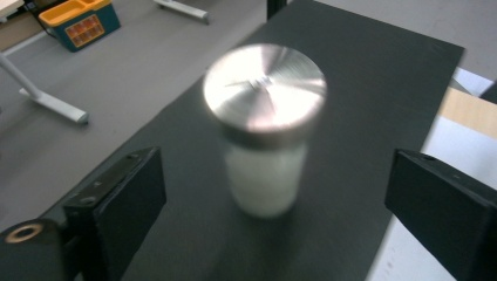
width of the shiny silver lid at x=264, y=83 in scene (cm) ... 6
